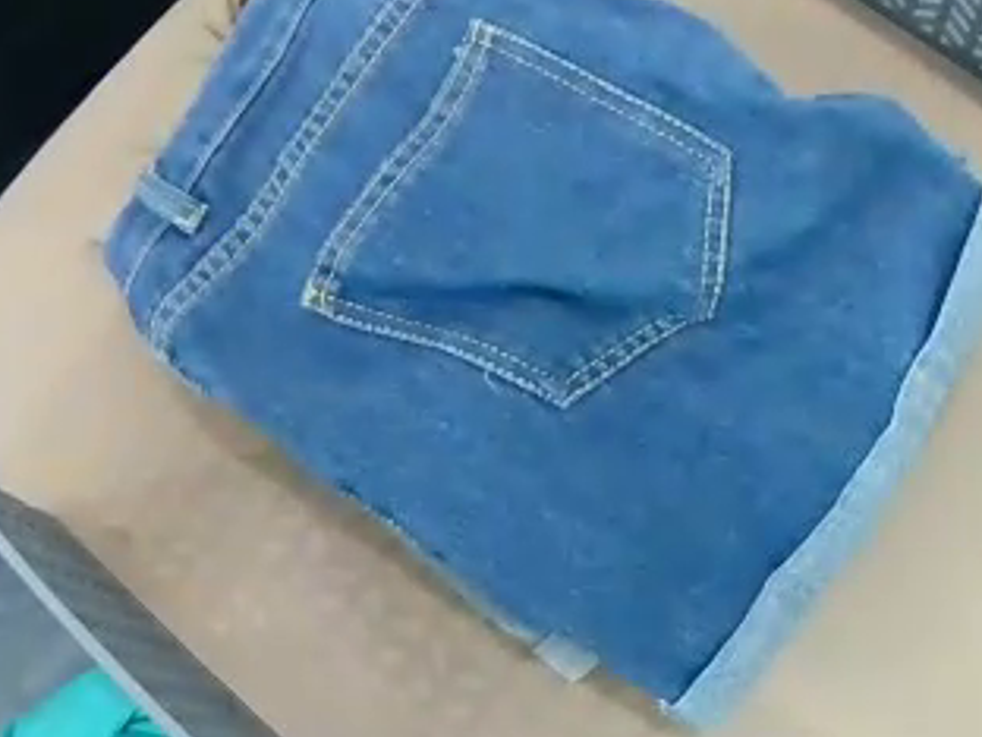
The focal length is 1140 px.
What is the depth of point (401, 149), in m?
0.400
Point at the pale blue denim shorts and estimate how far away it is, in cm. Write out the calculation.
Location: (618, 316)
Opposite edges: (397, 534), (706, 25)
Apparent size = sqrt((706 - 397)^2 + (534 - 25)^2) = 595 px
Real size ≈ 21.5 cm
Distance from the camera = focal length * real size / apparent size = 1140 * 21.5 / 595 = 41.2 cm
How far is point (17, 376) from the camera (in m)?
0.489
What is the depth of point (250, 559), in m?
0.472
